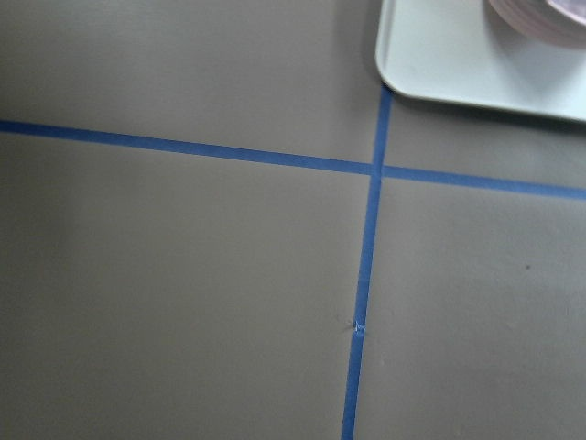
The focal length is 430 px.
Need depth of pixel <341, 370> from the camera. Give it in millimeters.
Close to 358 millimeters.
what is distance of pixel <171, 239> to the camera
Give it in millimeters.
Maybe 359 millimeters.
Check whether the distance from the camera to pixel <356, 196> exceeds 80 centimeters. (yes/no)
no
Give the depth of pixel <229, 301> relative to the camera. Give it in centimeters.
Pixel <229, 301> sits about 35.8 centimeters away.
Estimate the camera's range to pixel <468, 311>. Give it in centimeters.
Estimated at 35.9 centimeters.
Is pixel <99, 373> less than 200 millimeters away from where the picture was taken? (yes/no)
no
